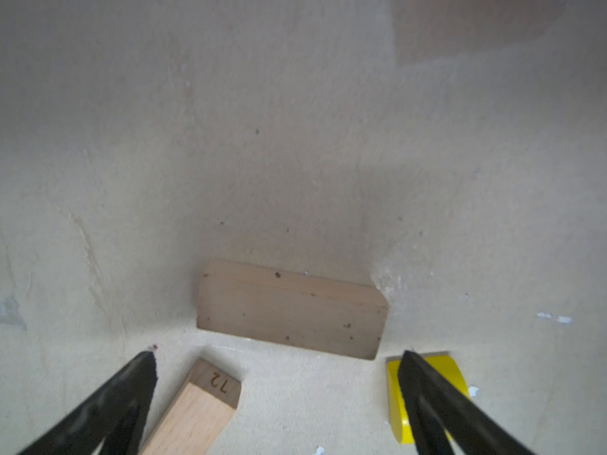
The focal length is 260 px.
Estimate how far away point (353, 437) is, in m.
0.13
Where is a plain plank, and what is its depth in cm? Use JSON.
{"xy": [290, 309], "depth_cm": 10.2}
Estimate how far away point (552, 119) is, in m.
0.10
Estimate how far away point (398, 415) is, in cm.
11.2
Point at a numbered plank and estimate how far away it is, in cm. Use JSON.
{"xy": [194, 413], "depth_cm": 11.5}
